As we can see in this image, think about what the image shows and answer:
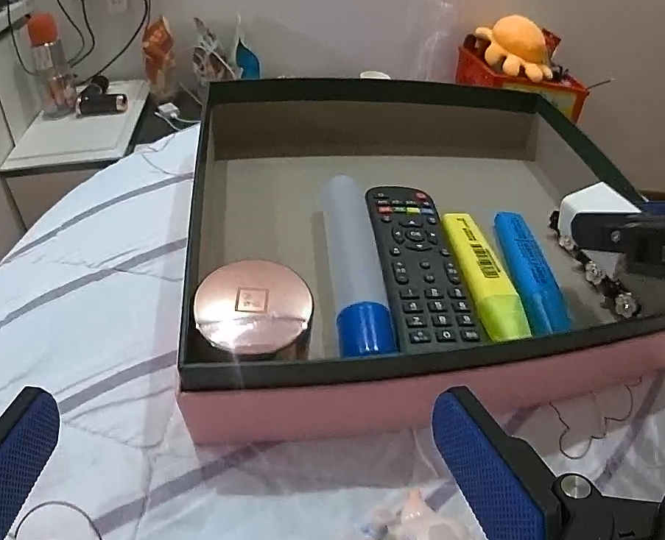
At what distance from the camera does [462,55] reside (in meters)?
1.096

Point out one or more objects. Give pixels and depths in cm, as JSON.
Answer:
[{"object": "bed", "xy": [76, 306], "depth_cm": 21.5}]

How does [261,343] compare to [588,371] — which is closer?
[261,343]

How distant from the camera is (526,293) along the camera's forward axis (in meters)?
0.240

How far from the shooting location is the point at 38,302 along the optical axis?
0.697ft

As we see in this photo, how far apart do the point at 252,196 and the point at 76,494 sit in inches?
8.28

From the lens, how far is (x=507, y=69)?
3.203 feet

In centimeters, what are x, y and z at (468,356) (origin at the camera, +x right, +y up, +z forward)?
(5.1, -3.2, 16.1)

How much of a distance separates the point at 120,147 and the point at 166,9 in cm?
41.6

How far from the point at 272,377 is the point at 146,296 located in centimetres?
11.4

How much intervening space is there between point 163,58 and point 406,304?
994mm

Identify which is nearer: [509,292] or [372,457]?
[372,457]

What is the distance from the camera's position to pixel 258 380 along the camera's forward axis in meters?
0.149

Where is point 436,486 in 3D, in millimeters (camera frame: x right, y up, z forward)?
(48, -92, 177)

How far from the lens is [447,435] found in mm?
108

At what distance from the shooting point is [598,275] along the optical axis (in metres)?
0.263

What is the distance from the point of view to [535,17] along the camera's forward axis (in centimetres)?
108.4

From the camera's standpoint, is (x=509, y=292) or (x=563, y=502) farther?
(x=509, y=292)
